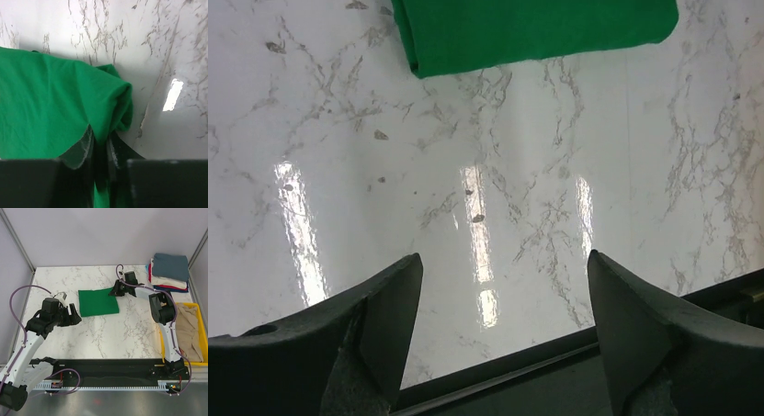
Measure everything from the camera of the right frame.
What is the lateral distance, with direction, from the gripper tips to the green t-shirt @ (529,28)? Right 2.0 centimetres
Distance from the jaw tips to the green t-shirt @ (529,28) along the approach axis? 21.4 centimetres
